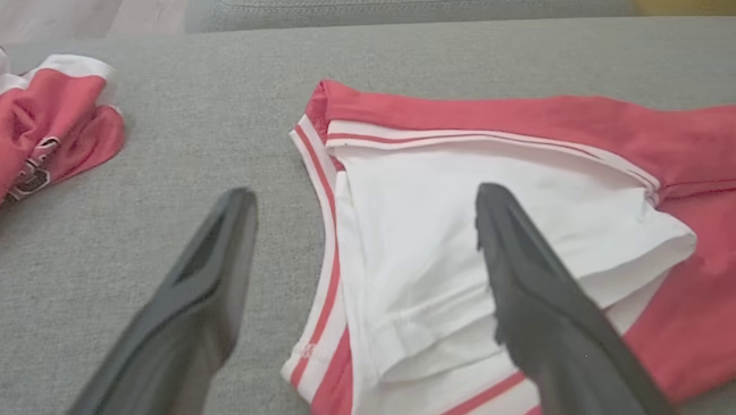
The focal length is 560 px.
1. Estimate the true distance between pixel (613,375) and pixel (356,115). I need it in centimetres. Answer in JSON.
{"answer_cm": 22}
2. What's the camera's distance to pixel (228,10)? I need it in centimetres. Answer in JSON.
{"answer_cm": 60}
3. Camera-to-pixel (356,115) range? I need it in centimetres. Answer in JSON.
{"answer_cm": 28}
